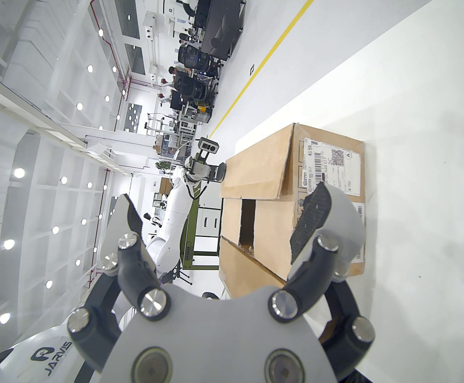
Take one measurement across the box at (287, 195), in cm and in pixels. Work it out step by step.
True span ≈ 35.2 cm
Opposite edges: (229, 240), (359, 140)
Apparent span = √((359 − 229)² + (240 − 140)²) = 164 px
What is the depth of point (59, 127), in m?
4.027
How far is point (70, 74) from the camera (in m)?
4.036
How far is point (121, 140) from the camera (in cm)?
557.2
